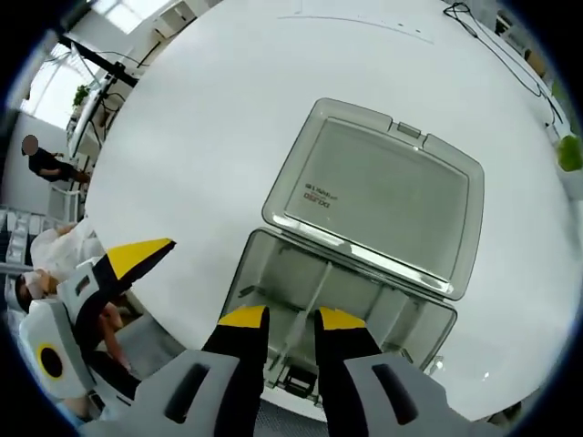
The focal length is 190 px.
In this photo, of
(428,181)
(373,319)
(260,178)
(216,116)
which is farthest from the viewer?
(216,116)

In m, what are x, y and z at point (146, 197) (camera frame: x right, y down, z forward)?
(-0.218, -0.038, 0.226)

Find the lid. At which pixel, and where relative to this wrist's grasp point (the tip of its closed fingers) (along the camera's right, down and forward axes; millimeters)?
(383, 196), offset (62, -81, 2)

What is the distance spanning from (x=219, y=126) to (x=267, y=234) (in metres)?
0.16

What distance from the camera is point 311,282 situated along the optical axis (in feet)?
0.52

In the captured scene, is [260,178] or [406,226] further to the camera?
[260,178]

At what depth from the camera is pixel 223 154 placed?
19.5 centimetres

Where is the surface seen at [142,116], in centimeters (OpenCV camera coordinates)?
(-31.6, -22.4, 26.8)

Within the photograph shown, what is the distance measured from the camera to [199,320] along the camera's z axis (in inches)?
7.21

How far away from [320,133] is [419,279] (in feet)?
0.44

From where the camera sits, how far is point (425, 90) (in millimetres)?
145

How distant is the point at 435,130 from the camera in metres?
0.14

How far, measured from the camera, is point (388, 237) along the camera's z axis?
0.398ft

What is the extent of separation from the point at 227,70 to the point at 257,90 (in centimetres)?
9.4

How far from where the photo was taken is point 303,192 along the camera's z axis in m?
0.14

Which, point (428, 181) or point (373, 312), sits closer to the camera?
point (428, 181)

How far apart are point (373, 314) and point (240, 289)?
113mm

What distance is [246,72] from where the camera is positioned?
205mm
